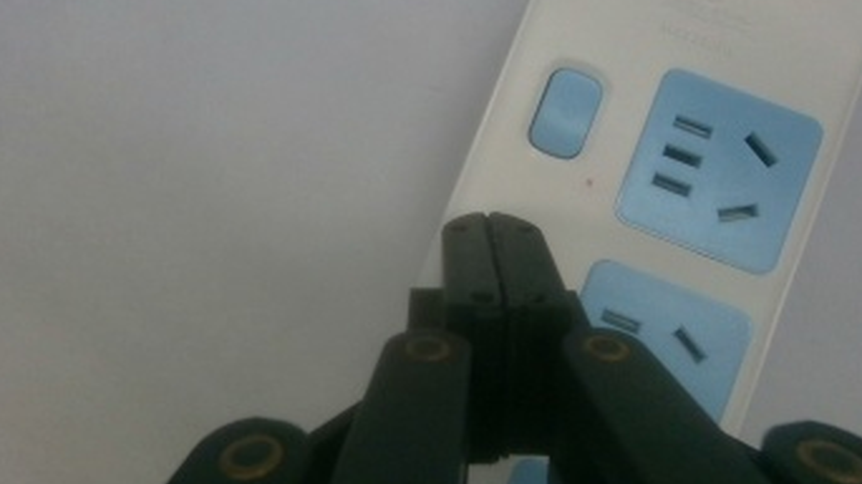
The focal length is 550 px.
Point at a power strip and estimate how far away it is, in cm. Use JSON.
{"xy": [659, 139], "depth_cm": 11.2}
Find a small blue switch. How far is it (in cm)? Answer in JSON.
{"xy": [563, 122], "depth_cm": 11.3}
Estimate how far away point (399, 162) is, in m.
0.14
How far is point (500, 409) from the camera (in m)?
0.08
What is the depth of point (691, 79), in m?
0.11
